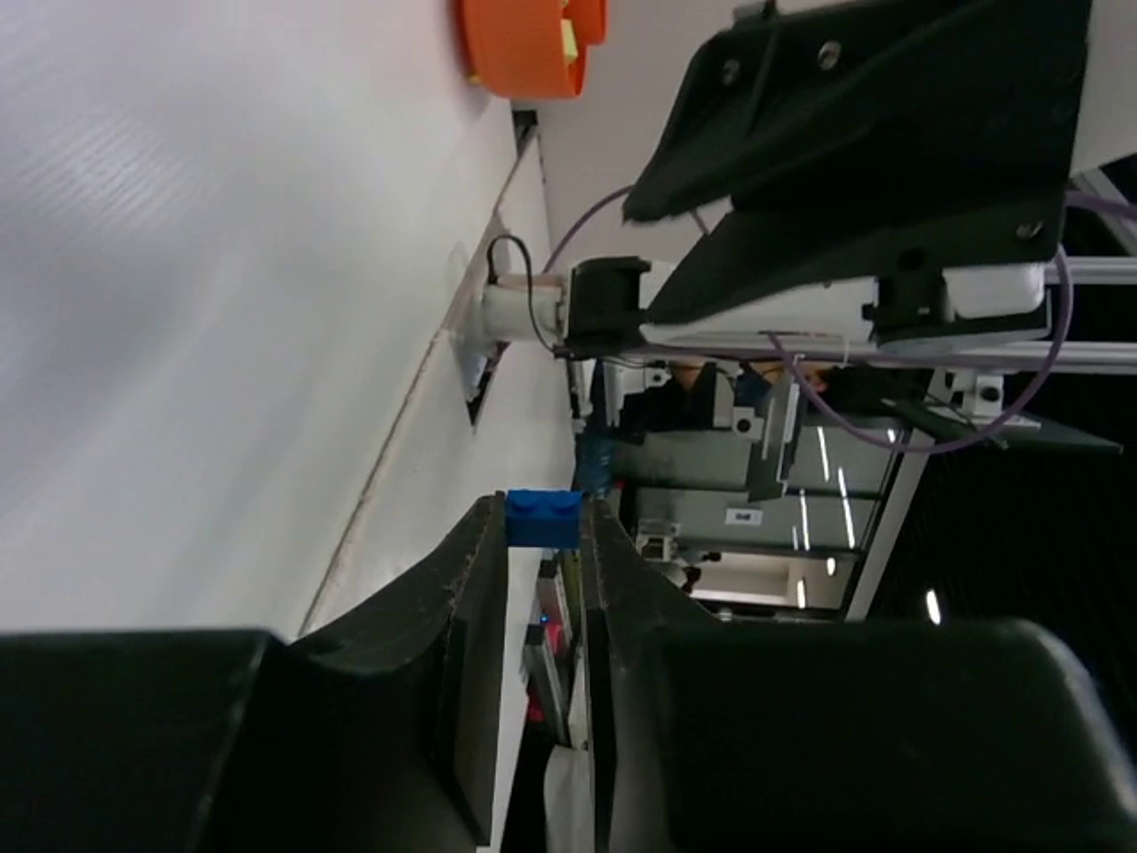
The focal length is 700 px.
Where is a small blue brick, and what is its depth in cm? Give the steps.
Location: (542, 519)
Opposite edges: (544, 491), (544, 548)
Apparent span = 548 - 491 = 57 px
Actual span ≈ 1.2 cm
Depth = focal length × actual span / apparent span = 700 × 1.2 / 57 = 14.7 cm
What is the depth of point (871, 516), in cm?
518.5
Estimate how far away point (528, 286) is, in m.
0.658
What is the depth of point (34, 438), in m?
0.223
